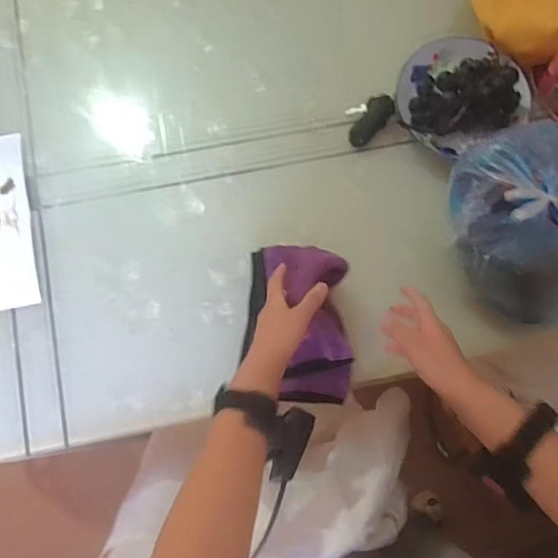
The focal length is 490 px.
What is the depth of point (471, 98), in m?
0.658
